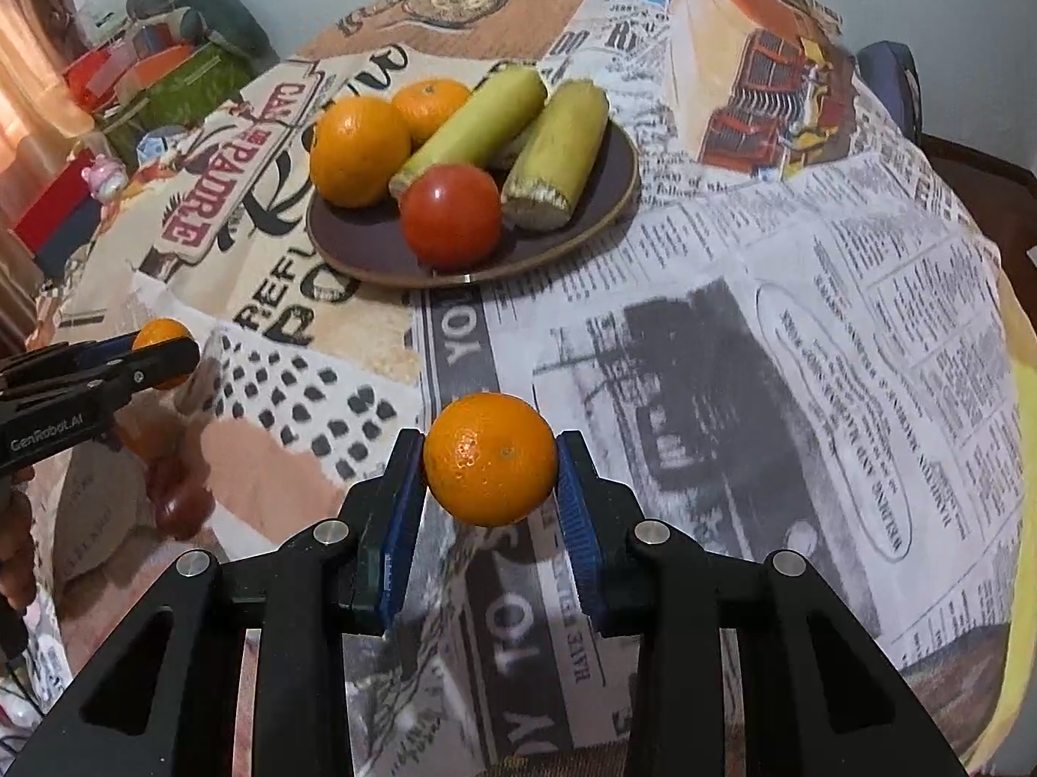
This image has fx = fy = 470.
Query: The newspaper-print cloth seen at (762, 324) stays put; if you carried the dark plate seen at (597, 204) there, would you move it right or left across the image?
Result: Right
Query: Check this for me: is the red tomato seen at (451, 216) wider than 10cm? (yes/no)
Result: No
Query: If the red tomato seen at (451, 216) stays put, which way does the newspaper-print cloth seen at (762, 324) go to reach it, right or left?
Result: Left
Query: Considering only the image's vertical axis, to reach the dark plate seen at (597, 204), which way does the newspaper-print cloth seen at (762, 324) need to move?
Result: Up
